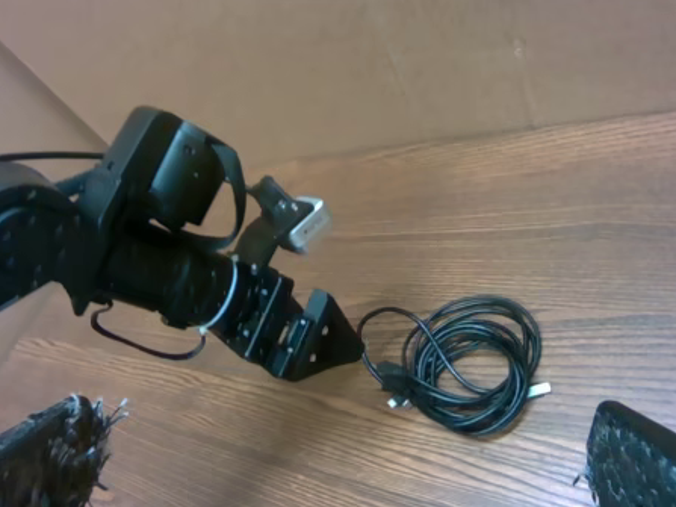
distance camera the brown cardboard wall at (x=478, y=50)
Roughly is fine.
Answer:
Approx. 55 cm.
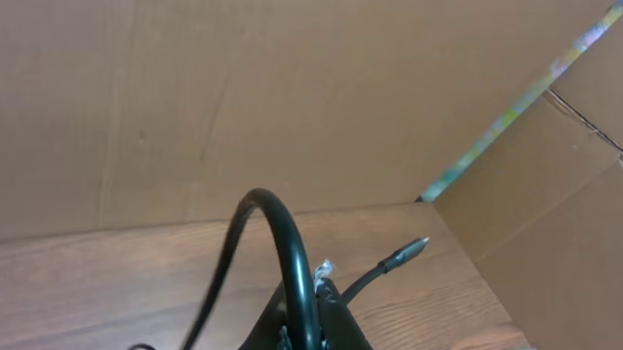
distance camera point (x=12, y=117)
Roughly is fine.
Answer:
Approx. 43 cm.
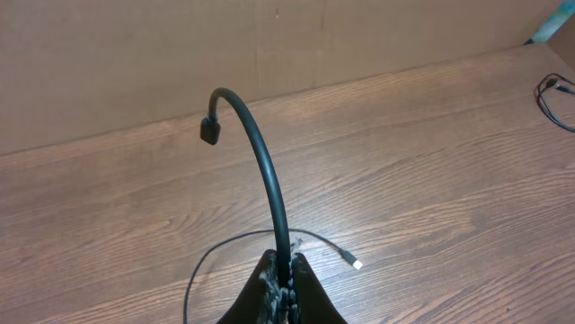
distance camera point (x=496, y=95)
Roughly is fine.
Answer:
Approx. 77 cm.
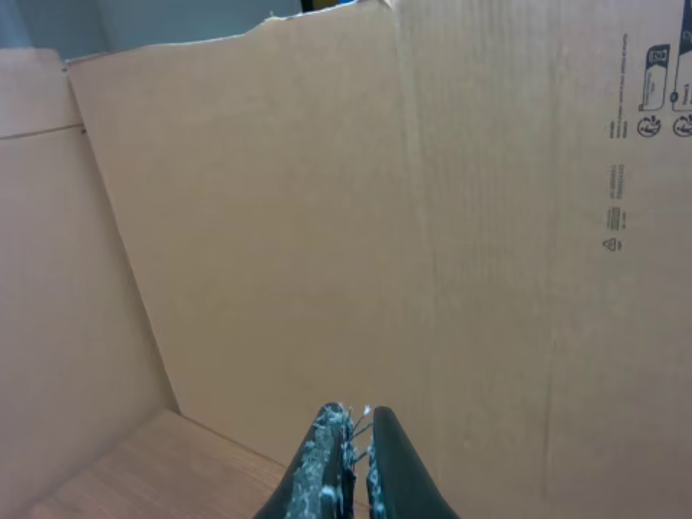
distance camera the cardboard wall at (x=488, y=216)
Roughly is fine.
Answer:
Approx. 46 cm.
